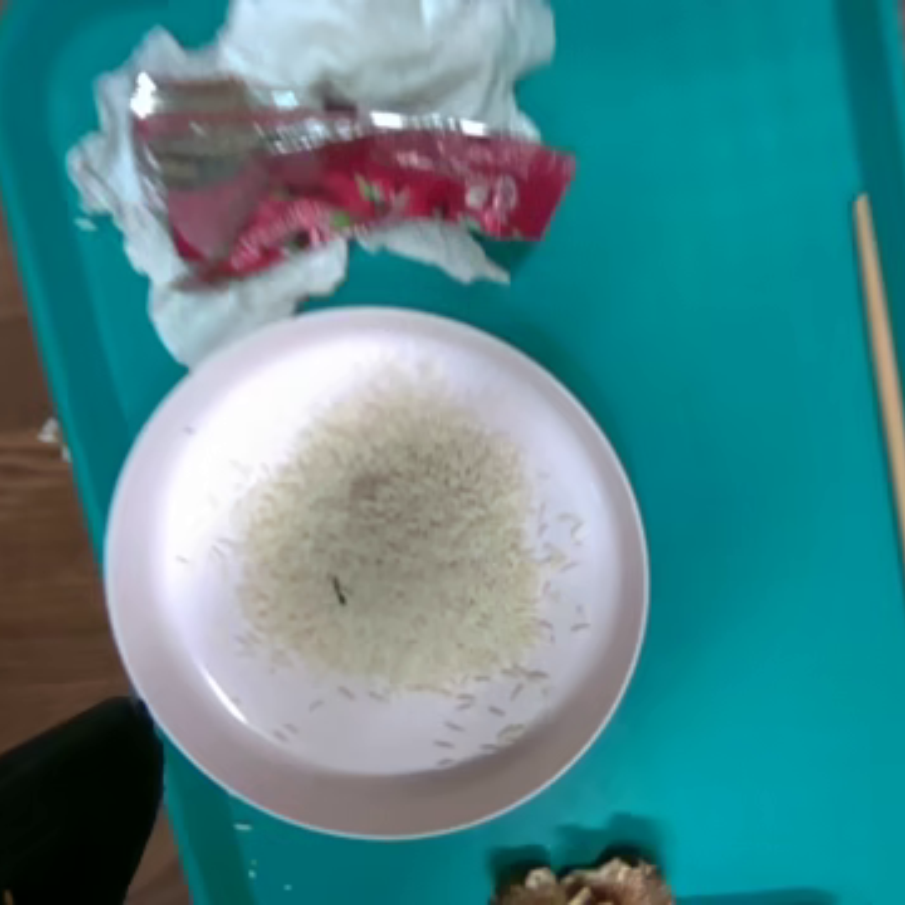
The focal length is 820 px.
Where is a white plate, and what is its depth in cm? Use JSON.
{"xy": [330, 755], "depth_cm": 30.2}
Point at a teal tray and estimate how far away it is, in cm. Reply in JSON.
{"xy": [727, 109], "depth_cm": 27.7}
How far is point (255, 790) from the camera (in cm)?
29.0
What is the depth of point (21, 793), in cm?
7.1
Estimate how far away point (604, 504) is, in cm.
28.4
